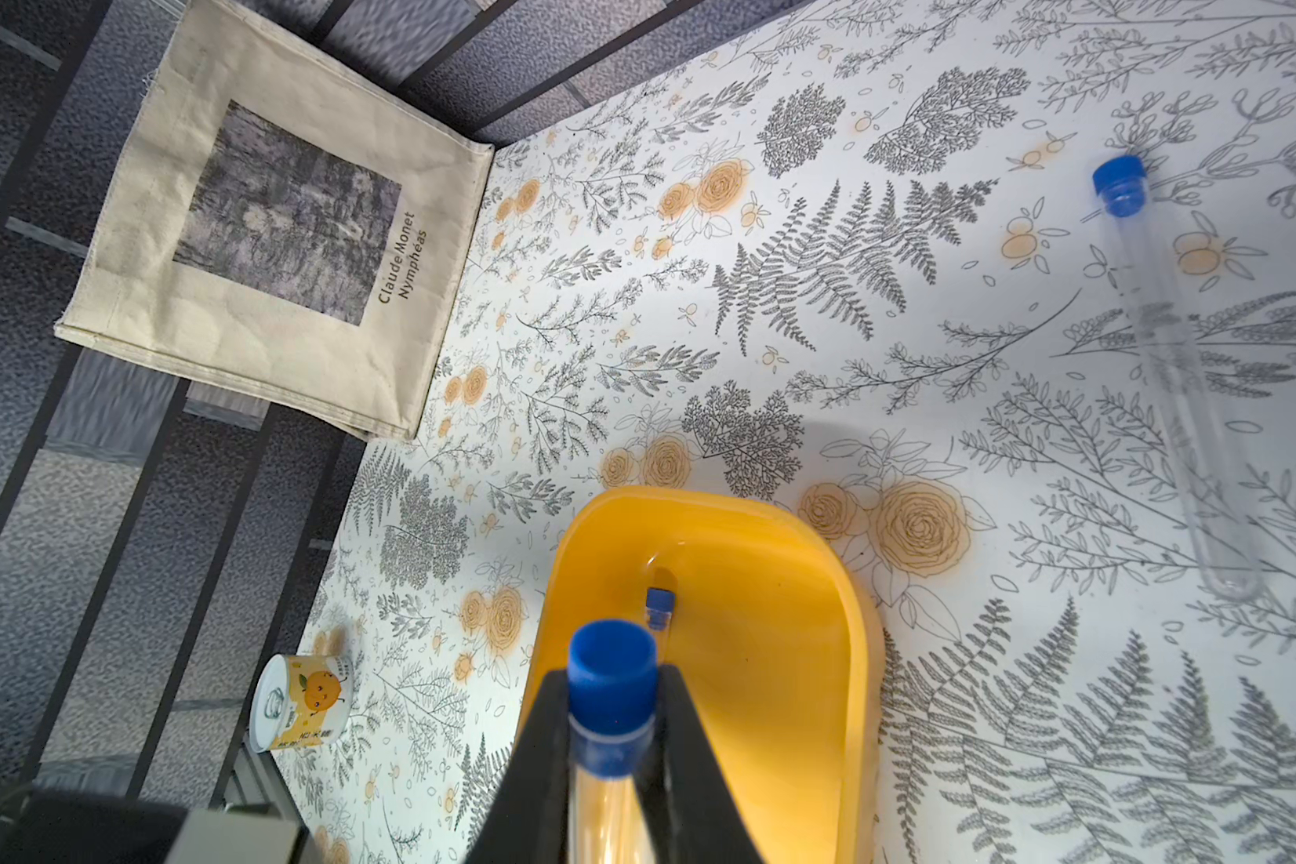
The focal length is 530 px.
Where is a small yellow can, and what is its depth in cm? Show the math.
Location: (302, 702)
Endpoints: (250, 704), (350, 704)
Size in pixels = 350 - 250 = 100 px
True size: about 9.0 cm
Distance = focal length * true size / size in pixels = 530 * 9.0 / 100 = 47.7 cm
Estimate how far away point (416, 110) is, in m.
0.620
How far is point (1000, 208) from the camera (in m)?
0.254
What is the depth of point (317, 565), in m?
0.694
